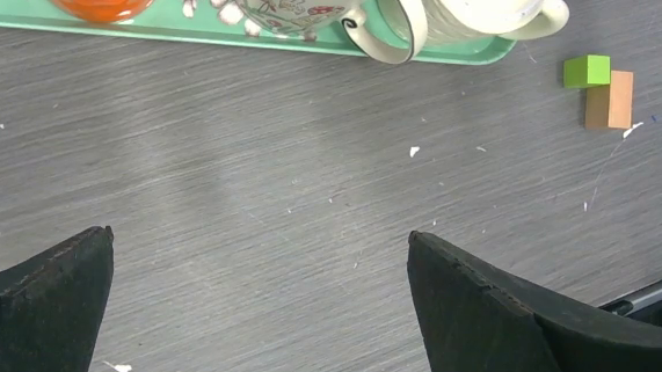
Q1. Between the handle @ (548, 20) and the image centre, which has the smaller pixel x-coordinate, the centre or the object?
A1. The centre

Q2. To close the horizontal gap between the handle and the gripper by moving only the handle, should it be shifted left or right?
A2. Left

